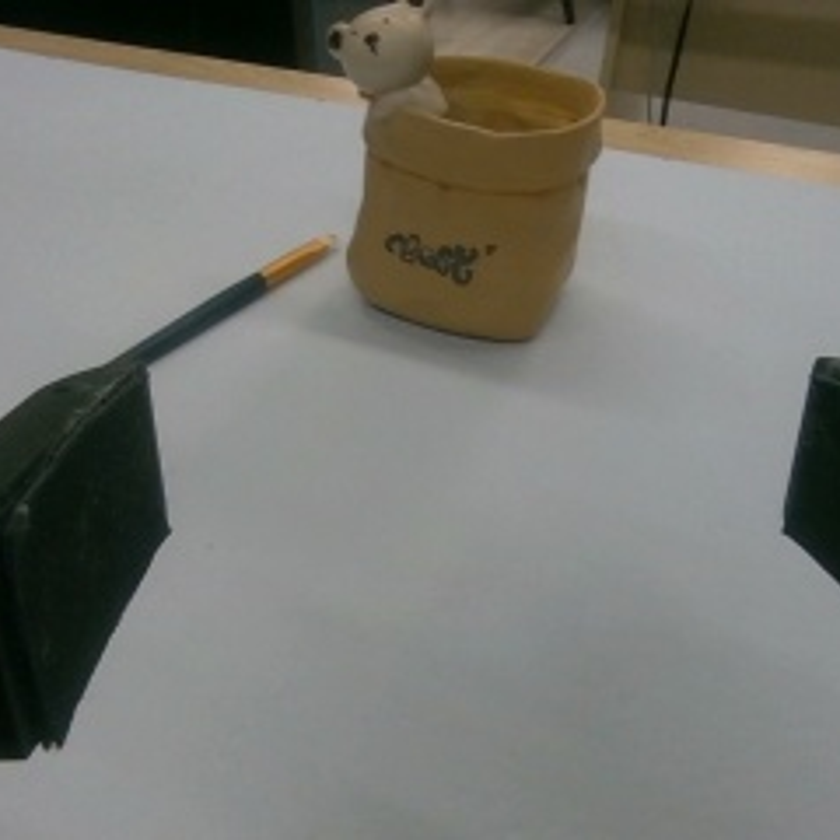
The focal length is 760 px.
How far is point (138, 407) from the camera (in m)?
0.093
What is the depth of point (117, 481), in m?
0.088
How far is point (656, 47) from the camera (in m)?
1.407
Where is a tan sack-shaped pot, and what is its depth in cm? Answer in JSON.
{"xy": [463, 250], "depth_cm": 25.0}
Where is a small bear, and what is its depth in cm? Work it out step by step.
Pixel: (379, 43)
Opposite edges: (344, 70), (431, 55)
Apparent size = √((431 - 344)² + (70 - 55)²) = 88 px
Actual size ≈ 2.6 cm
Depth = focal length × actual size / apparent size = 760 × 2.6 / 88 = 22.5 cm
